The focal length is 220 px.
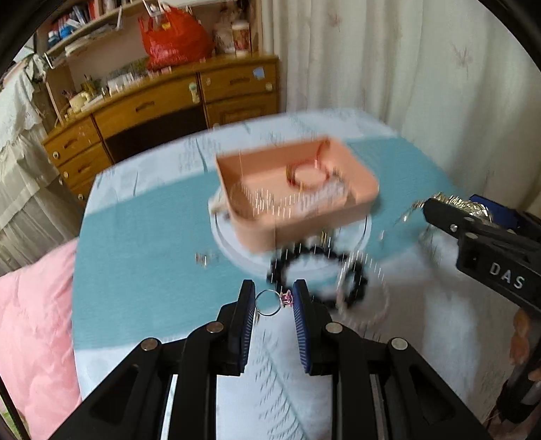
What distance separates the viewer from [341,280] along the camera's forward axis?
18.9 cm

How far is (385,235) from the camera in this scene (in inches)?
9.45

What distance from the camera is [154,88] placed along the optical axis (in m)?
0.672

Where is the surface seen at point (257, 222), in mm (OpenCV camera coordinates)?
(-16, 3, 253)

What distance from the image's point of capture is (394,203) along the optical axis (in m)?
0.274

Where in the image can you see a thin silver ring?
(267,303)

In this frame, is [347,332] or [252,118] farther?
[252,118]

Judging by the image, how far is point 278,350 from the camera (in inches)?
6.55

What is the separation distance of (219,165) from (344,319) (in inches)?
9.10

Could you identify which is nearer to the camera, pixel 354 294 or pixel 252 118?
pixel 354 294

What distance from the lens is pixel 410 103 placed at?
34.8cm

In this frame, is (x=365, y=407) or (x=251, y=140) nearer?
(x=365, y=407)

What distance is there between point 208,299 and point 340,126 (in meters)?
0.412

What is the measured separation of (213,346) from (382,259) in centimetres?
21.5

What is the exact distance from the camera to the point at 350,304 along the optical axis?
0.182 m

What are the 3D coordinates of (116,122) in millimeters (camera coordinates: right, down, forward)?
(-666, -436, 693)

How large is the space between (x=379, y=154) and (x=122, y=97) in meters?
0.941

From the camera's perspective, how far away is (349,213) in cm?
22.8
